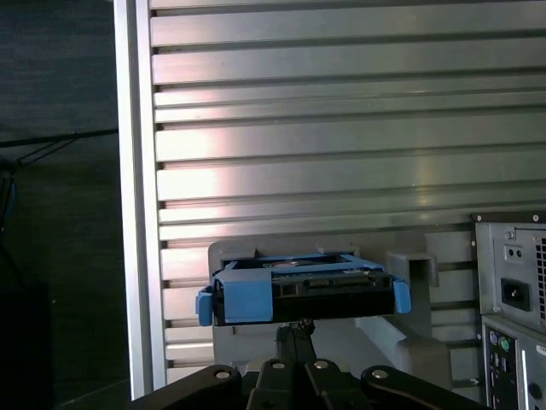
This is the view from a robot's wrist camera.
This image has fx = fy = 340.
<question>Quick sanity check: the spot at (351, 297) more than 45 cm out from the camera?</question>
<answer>No</answer>
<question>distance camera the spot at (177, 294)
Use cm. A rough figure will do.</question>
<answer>About 34 cm.</answer>
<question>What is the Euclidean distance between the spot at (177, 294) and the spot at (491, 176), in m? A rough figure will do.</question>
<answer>Just about 0.34 m.</answer>
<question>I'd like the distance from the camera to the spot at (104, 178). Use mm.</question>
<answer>Estimated at 1156 mm.</answer>
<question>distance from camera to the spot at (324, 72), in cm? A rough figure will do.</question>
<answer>Around 34 cm.</answer>
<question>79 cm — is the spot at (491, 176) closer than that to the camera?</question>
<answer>Yes</answer>
